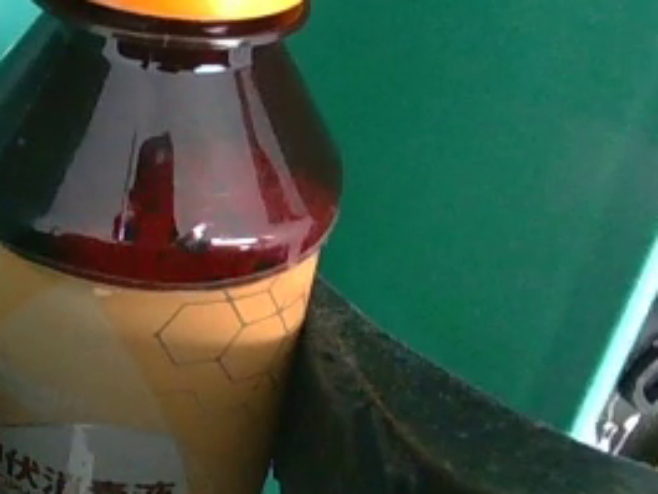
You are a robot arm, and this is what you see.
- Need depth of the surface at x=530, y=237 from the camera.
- around 132 millimetres
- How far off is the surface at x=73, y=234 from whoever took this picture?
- around 95 millimetres
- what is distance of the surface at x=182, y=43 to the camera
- around 92 millimetres
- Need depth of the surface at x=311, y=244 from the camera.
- around 108 millimetres
